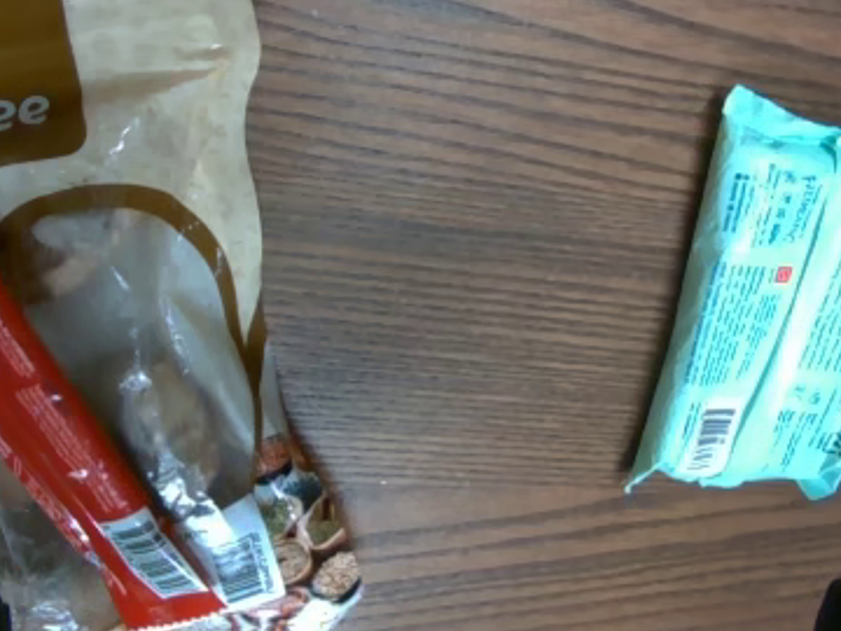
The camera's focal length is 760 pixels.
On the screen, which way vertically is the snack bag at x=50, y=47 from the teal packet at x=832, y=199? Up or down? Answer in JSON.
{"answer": "up"}
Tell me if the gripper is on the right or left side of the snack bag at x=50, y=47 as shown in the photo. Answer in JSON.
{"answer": "right"}
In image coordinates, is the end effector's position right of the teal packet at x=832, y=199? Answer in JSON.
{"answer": false}
